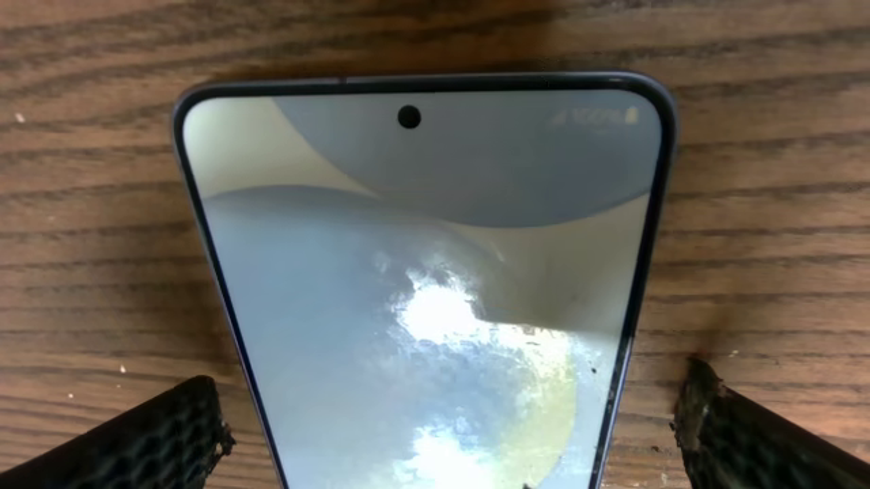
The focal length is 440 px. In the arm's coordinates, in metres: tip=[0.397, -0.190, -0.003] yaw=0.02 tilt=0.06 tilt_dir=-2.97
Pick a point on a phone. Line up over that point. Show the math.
Phone: at (422, 272)
Going straight down, the gripper lands at: (431, 401)
Offset right in the picture ≈ -0.002 m
Offset up in the picture ≈ 0.032 m
Picture right, in the arm's axes = (cos(yaw), sin(yaw)) = (cos(0.02), sin(0.02)) = (1.000, 0.020)
Picture up, in the arm's axes = (-sin(yaw), cos(yaw)) = (-0.020, 1.000)
Move = offset right * picture right + offset up * picture up = -0.002 * (1.000, 0.020) + 0.032 * (-0.020, 1.000) = (-0.003, 0.032) m
Target = tip + move = (0.397, -0.190) + (-0.003, 0.032) = (0.394, -0.158) m
Distance to move = sqrt((-0.003)^2 + 0.032^2) = 0.032 m
Lined up before moving (within 0.02 m)? 0.032 >= 0.02, so no
